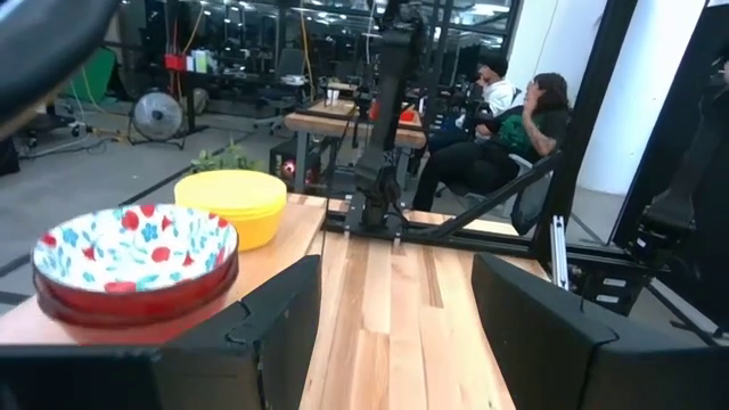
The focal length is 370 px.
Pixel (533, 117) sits 2.21 m from the camera.
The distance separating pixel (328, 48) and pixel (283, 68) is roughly 0.58 m.
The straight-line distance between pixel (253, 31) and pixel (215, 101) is 1.02 m.
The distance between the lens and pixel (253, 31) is 4.30 m.
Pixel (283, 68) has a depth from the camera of 4.24 m.
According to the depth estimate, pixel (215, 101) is 4.70 m from the camera.
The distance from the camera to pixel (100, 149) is 3.48 m.
